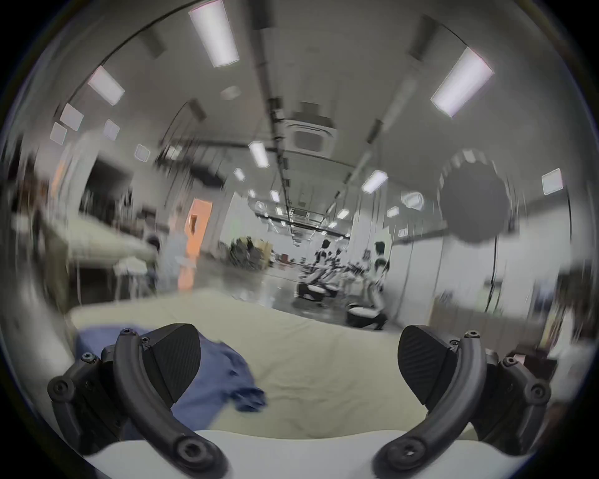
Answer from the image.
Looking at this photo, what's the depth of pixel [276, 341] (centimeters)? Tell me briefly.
Measured from the camera, pixel [276, 341] is 77.5 centimeters away.

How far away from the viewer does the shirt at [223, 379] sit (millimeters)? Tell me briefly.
The shirt at [223, 379] lies at roughly 354 millimeters from the camera.

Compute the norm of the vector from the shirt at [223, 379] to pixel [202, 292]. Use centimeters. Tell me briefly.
As the crow flies, the shirt at [223, 379] to pixel [202, 292] is 80.5 centimeters.

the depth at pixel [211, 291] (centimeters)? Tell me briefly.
Along the camera's viewing axis, pixel [211, 291] is 113.9 centimeters out.

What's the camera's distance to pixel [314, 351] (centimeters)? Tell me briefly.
In this image, the depth of pixel [314, 351] is roughly 77.5 centimeters.

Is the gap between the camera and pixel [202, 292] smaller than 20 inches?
No.

